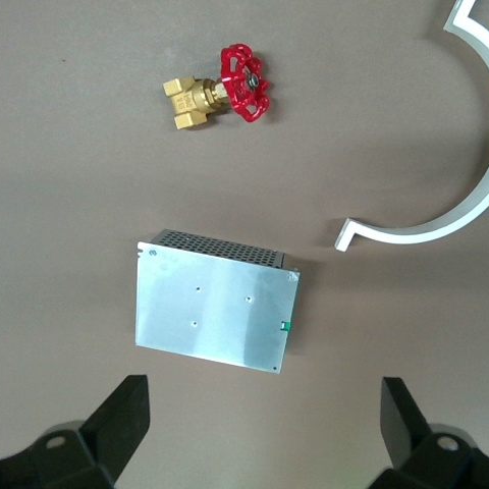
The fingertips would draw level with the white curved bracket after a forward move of 4.2 inches.
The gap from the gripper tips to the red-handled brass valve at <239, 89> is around 7.6 inches.
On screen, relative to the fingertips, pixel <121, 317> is higher.
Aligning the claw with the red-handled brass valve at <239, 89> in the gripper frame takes 0.9 inches left and 6.2 inches up.
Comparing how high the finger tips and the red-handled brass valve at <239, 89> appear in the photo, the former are lower.
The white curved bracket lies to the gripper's right.
